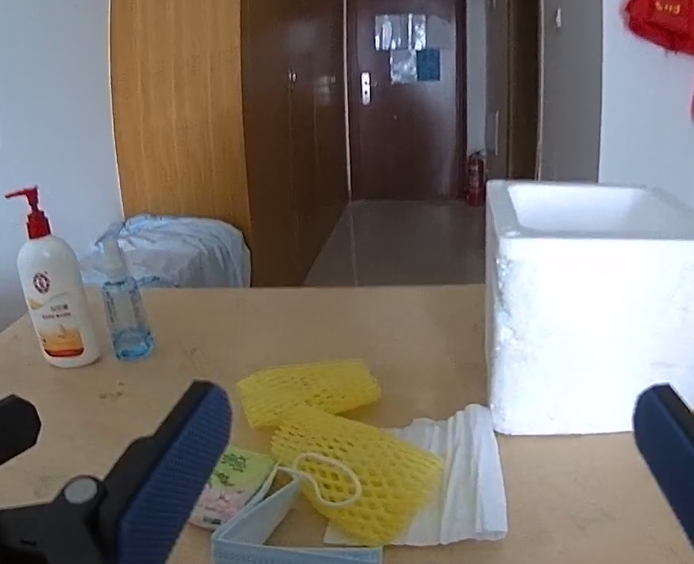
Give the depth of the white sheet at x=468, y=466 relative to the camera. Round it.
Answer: 12 inches from the camera.
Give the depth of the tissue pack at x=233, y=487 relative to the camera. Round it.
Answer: 12 inches from the camera.
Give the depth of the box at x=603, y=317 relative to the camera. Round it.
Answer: 11 inches from the camera.
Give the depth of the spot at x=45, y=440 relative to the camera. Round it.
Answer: 14 inches from the camera.
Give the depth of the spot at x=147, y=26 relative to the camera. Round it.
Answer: 62 inches from the camera.
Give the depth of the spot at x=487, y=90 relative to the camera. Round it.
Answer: 140 inches from the camera.
